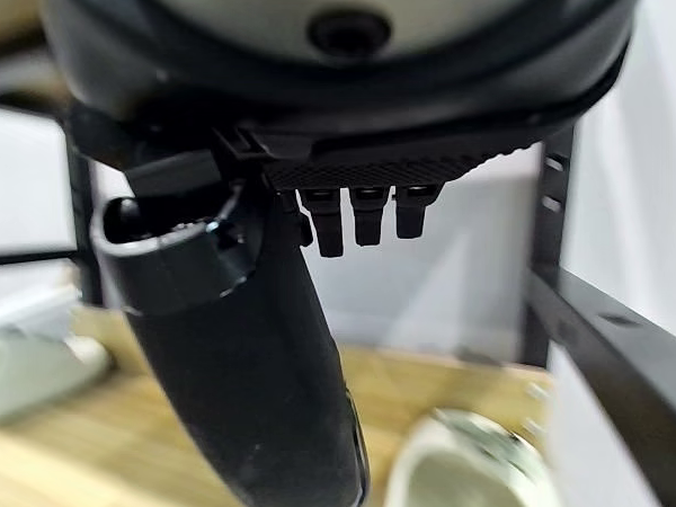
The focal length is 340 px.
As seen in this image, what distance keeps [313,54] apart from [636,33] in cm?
31.4

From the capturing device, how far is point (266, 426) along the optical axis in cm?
6.8

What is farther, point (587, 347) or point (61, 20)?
point (587, 347)

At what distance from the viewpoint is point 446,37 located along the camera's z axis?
4.2 centimetres

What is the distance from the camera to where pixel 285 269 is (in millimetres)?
63

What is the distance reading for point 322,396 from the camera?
0.231ft

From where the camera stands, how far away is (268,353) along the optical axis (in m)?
0.062

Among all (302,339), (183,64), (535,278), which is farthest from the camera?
(535,278)

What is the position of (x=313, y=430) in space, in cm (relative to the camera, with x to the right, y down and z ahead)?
(-0.5, 3.8, 7.1)

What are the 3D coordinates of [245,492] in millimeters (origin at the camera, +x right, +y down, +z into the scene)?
(-20, 53, 73)

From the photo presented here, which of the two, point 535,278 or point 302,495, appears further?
point 535,278

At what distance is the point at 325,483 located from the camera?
77 millimetres

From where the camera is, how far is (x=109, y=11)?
0.040 m

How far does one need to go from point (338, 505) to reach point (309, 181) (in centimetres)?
7.7

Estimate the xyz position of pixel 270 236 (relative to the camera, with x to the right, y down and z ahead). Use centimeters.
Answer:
(-1.2, -0.3, 6.1)

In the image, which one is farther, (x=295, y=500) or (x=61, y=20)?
(x=295, y=500)

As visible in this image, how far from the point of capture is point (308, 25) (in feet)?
0.133

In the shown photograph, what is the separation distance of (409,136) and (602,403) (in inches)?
2.99

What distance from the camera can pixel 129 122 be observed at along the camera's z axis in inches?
2.09

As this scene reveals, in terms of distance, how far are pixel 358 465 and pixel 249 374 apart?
0.046m

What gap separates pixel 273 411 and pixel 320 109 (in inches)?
2.19

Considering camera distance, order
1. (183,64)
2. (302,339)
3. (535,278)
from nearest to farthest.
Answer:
(183,64), (302,339), (535,278)

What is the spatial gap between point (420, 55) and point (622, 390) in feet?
0.252
